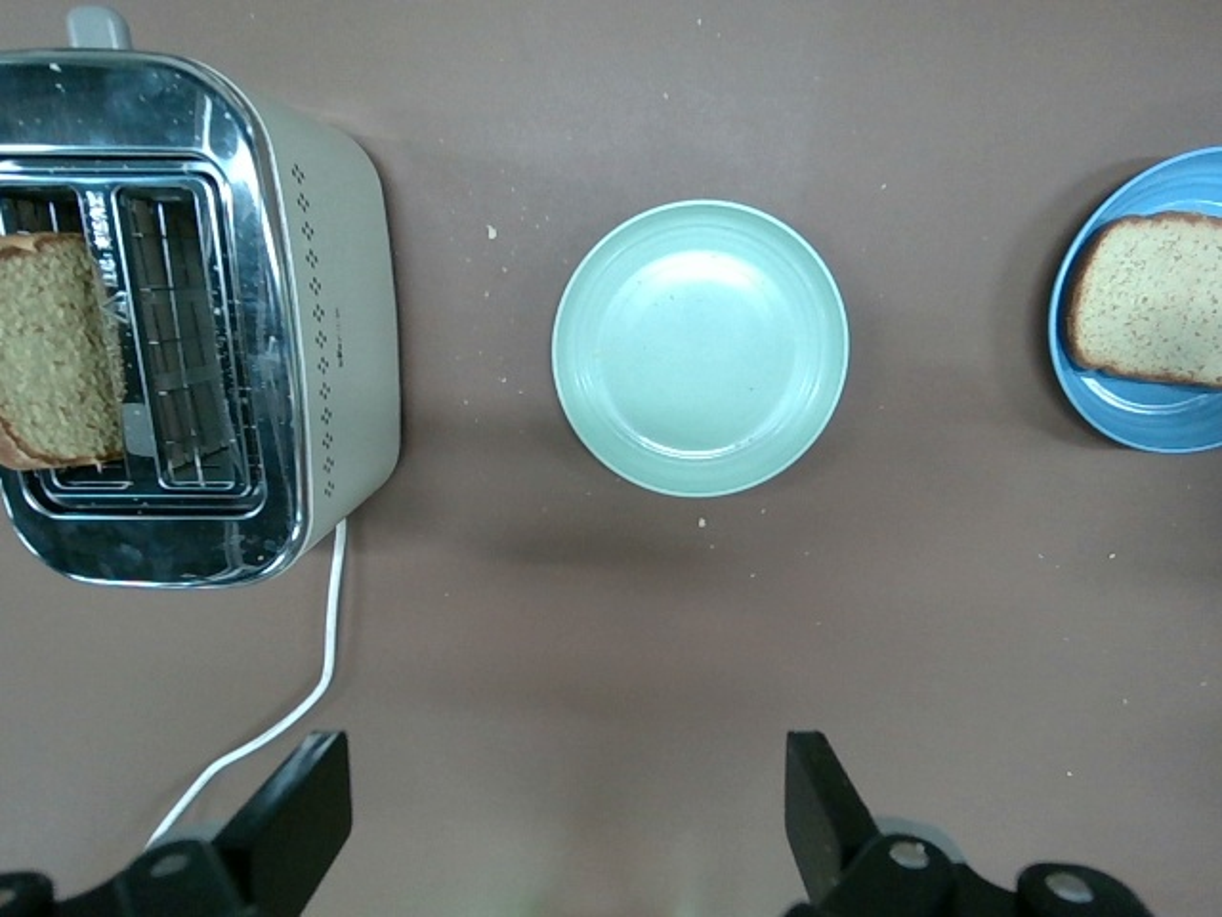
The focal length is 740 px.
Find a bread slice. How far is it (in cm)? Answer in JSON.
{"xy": [1142, 319], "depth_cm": 49.0}
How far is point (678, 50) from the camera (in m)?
0.47
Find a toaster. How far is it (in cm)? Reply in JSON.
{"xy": [226, 211], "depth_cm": 32.6}
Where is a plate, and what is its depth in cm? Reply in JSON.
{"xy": [701, 333], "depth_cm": 51.2}
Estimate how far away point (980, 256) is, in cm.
50.2
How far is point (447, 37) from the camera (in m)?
0.47
